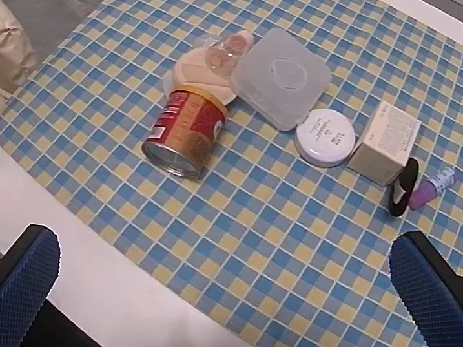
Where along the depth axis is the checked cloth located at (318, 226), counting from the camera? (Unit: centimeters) 33.3 cm.
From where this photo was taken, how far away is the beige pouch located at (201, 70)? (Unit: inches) 14.6 in.
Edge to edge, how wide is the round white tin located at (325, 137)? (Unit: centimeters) 5.4 cm.
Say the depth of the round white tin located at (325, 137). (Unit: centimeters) 35.9 cm.
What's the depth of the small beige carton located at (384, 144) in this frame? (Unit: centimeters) 31.5 cm.
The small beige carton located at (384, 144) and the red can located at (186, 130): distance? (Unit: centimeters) 16.6 cm.
